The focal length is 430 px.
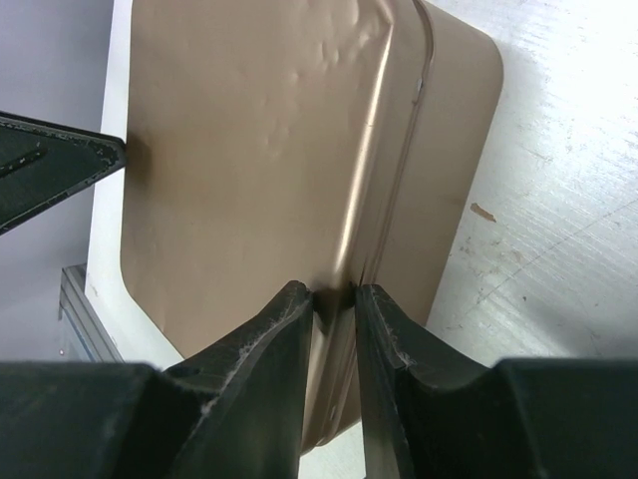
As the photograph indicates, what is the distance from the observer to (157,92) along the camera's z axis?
0.216 meters

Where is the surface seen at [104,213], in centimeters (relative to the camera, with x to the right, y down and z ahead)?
(-22.9, -2.8, 47.2)

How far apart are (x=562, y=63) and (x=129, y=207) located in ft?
0.734

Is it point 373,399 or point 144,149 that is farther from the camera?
point 144,149

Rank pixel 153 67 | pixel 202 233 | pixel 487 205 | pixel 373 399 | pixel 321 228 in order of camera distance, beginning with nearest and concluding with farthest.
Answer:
pixel 373 399 < pixel 321 228 < pixel 487 205 < pixel 202 233 < pixel 153 67

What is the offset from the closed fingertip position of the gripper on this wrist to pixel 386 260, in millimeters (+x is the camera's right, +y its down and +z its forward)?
(19, -10, 2)

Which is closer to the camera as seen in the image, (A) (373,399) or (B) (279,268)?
(A) (373,399)

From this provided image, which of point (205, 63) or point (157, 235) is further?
point (157, 235)

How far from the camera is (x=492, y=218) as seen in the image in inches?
6.80

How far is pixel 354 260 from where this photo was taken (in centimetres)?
13.8

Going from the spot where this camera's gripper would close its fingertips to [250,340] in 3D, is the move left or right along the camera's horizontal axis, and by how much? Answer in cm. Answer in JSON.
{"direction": "left", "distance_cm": 1.9}

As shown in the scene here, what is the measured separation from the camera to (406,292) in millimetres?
173

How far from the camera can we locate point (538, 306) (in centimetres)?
16.4

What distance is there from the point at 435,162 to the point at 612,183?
0.199 feet

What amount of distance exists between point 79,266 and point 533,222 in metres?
0.573

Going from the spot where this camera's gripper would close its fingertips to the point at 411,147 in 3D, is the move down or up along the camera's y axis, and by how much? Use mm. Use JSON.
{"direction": "up", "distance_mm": 48}

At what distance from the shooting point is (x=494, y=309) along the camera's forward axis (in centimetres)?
17.7

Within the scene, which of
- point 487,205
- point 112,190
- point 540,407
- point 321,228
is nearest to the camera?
point 540,407

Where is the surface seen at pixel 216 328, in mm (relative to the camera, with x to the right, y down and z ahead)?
(-45, 39, 193)

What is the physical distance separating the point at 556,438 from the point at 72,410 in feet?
0.112

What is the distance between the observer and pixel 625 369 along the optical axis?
32 mm

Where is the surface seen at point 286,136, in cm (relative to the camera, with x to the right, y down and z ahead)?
(-1.1, -3.5, 14.9)

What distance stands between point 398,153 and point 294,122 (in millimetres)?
36

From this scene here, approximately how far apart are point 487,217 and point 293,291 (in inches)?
3.65

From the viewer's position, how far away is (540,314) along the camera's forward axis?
0.164 meters

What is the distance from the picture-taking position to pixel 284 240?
155 millimetres

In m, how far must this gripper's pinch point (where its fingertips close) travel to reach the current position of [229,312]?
0.057
